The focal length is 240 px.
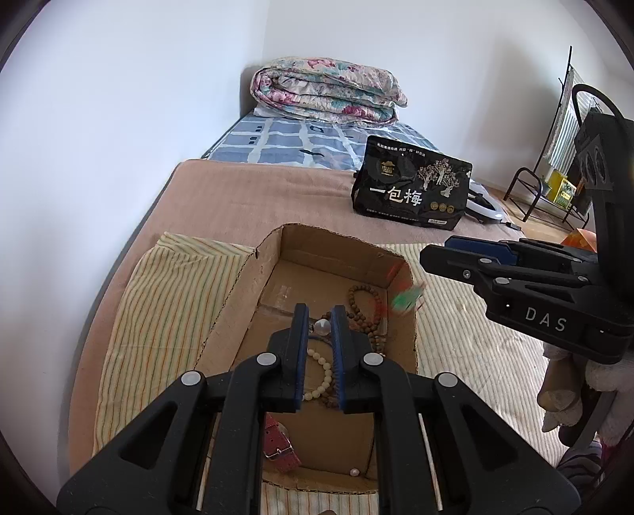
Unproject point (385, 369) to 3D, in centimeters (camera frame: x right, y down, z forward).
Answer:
(2.3, 4.0, 7.3)

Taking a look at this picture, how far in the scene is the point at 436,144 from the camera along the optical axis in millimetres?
1606

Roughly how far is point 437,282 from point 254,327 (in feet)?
0.92

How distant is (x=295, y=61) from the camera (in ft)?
2.74

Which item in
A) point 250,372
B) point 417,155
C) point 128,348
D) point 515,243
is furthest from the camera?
point 417,155

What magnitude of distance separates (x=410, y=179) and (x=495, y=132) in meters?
1.89

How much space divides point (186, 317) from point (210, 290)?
4.8 cm

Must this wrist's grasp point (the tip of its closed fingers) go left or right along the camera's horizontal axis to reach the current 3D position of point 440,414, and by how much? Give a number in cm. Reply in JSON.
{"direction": "right", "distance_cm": 3.6}

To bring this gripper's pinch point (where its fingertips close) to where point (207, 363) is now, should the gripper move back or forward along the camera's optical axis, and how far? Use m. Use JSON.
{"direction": "forward", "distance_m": 0.039}

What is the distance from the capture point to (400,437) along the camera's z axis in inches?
1.78

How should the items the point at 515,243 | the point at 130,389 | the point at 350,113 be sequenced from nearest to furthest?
1. the point at 515,243
2. the point at 130,389
3. the point at 350,113

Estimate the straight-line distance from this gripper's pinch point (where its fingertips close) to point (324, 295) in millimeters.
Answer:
167

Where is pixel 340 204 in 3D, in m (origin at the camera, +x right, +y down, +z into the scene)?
(0.045, -0.090, 0.478)

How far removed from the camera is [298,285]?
0.983 ft

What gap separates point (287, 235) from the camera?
0.30m

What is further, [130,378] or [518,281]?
[130,378]

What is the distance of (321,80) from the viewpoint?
90.4 cm

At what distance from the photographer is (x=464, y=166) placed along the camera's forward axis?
410mm

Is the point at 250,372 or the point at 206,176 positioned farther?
the point at 206,176

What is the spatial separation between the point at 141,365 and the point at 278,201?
35.9 cm

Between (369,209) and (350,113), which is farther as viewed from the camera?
(350,113)

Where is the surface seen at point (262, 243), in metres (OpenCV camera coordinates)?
(-0.060, -0.007, 0.263)

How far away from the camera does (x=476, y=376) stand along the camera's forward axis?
0.770 ft

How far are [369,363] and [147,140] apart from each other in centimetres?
47.8

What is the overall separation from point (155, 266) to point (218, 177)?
0.869 feet

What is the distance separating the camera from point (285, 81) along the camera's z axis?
0.89 m

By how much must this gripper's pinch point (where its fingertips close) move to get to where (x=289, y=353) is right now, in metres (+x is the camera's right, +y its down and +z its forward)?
(-0.010, 0.003, -0.047)
